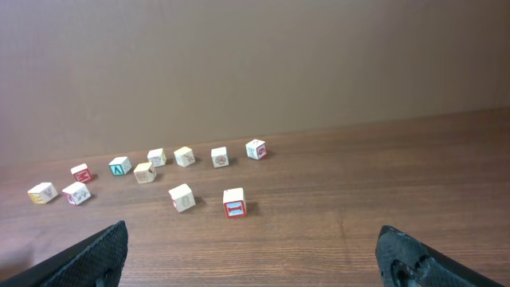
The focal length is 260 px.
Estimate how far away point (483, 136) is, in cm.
47.2
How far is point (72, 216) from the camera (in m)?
0.453
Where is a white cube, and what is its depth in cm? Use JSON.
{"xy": [181, 194], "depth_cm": 41.0}
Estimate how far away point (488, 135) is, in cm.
47.2
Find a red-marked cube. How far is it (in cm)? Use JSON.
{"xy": [80, 171], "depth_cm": 55.5}
